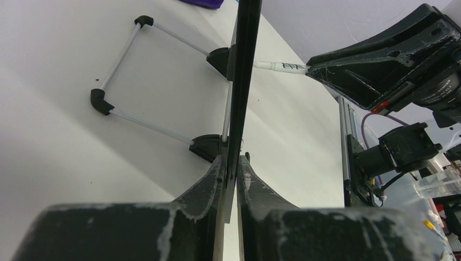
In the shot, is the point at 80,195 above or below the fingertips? Below.
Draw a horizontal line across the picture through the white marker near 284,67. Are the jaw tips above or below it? Below.
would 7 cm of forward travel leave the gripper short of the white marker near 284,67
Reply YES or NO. YES.
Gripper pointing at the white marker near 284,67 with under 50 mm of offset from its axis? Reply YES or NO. NO.
